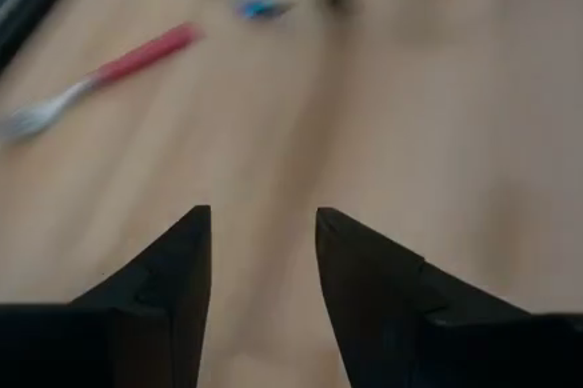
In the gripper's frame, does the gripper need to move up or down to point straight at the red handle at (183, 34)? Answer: up
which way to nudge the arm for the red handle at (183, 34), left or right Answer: left
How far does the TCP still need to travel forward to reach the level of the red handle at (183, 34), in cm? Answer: 28.5
